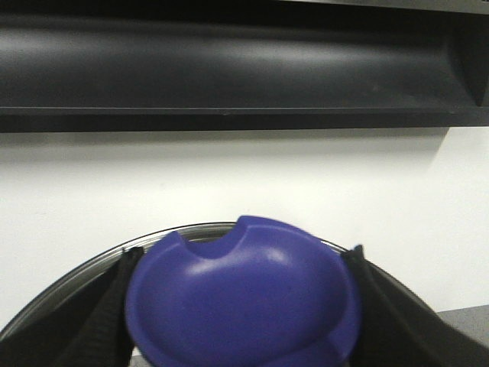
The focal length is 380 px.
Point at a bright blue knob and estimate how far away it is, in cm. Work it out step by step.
Location: (262, 296)
Opposite edges: (127, 291), (357, 291)
Span in the image = 357 - 127 = 230 px
Actual span ~ 5.6 cm
Depth = focal length * actual span / span in the image = 380 * 5.6 / 230 = 9.3 cm
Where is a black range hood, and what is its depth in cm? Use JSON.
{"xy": [157, 65], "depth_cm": 36.2}
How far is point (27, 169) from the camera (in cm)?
39.1
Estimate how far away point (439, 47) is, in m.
0.446
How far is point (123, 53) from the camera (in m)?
0.357
